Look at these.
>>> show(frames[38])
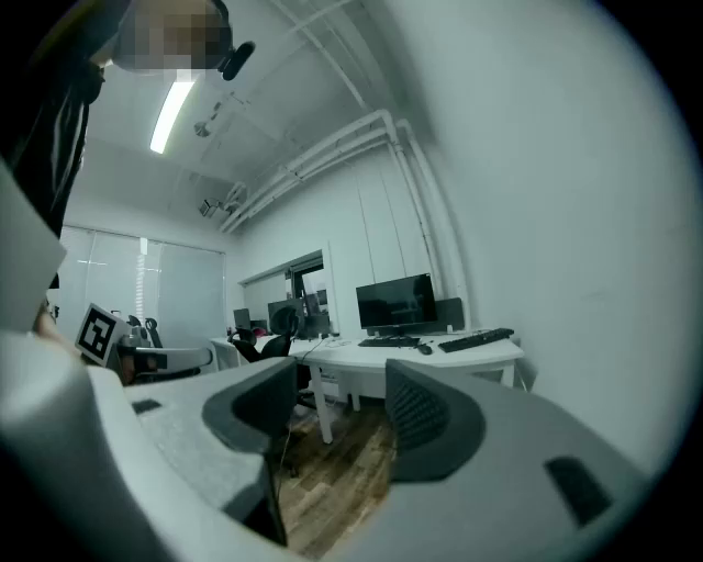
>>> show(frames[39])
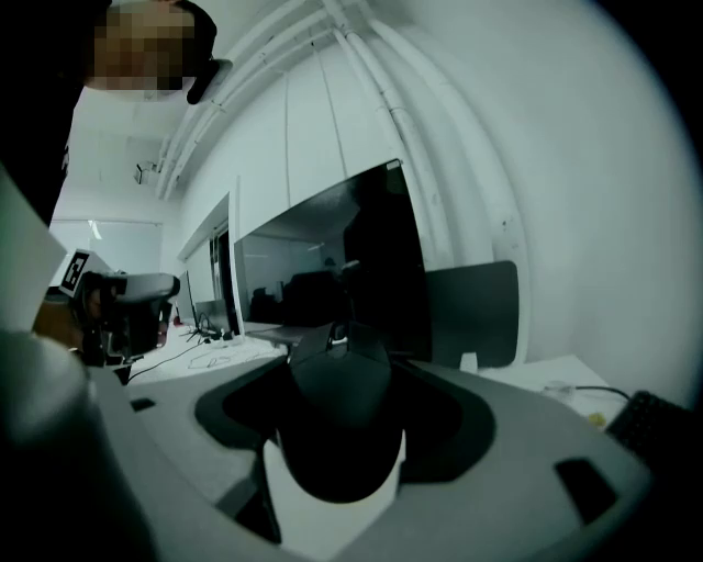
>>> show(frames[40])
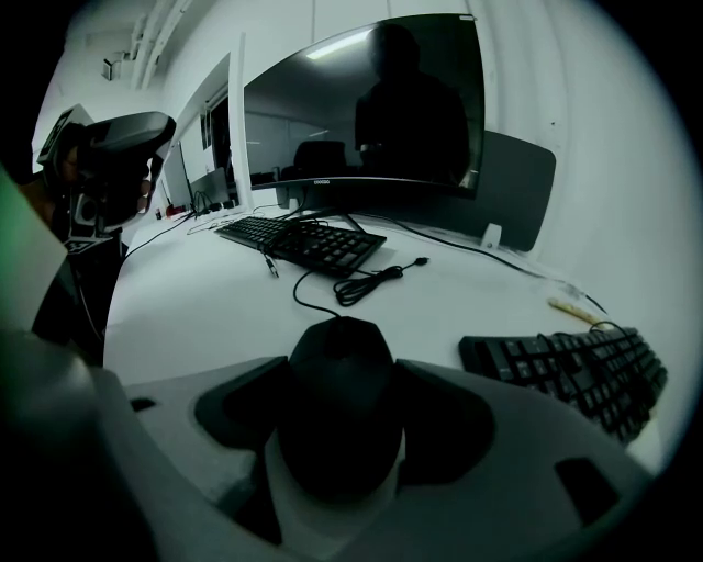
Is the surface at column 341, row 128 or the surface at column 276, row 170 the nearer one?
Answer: surface at column 341, row 128
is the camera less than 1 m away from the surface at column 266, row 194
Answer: Yep.
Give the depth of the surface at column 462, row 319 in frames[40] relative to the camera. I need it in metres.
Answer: 0.15
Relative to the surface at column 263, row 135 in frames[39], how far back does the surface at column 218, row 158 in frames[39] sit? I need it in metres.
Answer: 0.35
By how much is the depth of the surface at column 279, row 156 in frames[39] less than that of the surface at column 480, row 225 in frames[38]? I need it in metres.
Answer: 0.41
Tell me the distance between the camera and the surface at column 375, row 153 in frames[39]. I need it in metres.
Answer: 0.51
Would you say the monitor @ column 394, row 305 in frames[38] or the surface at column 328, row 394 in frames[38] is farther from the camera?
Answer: surface at column 328, row 394 in frames[38]
